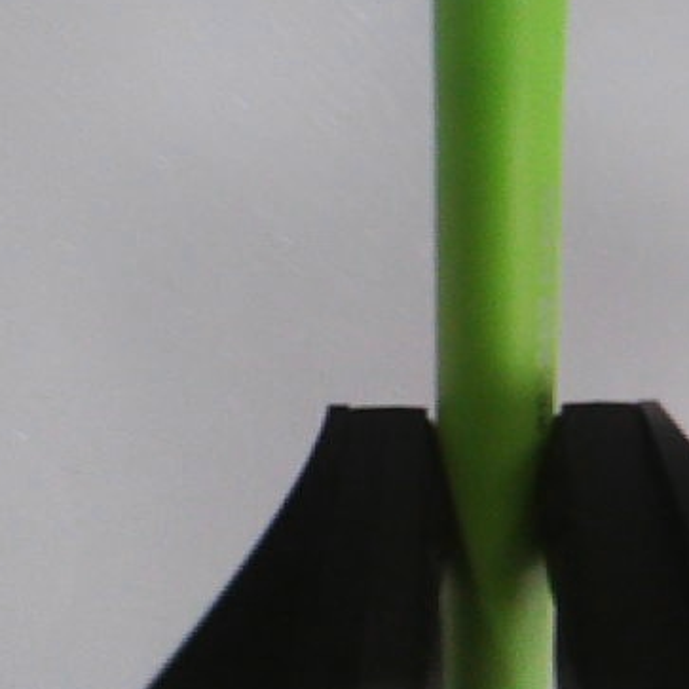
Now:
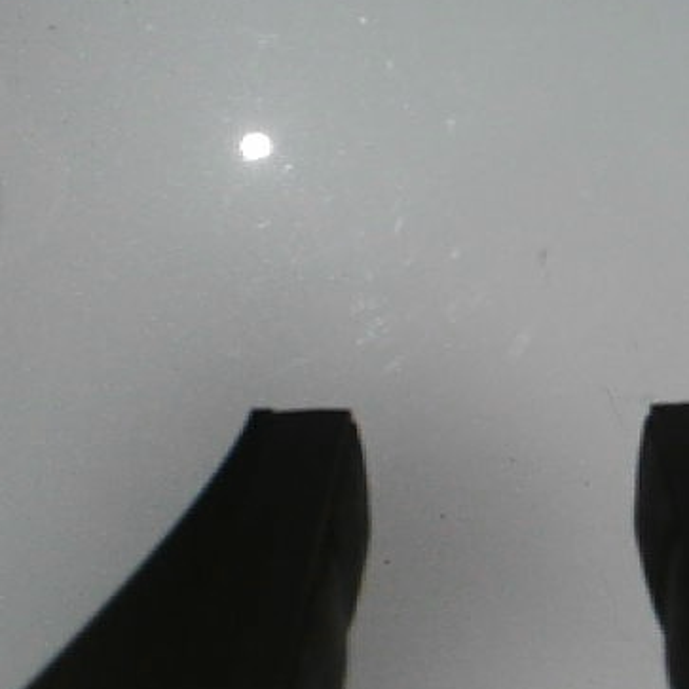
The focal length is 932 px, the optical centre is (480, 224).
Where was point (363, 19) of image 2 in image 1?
hidden
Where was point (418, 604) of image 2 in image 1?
out of view
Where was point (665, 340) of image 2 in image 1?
out of view
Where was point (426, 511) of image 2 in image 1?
out of view
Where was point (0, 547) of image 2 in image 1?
out of view
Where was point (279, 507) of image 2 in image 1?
on the gripper
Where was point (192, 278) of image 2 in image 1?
out of view
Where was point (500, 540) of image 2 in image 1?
out of view
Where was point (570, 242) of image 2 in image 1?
out of view
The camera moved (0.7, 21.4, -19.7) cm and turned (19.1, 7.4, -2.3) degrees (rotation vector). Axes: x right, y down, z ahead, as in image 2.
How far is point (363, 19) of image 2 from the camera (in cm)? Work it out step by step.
In image 1: hidden, so can't triangulate
Depth by eye: about 38.3 cm
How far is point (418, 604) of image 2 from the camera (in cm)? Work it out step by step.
In image 1: out of view, so can't triangulate
Depth by eye: about 28.2 cm
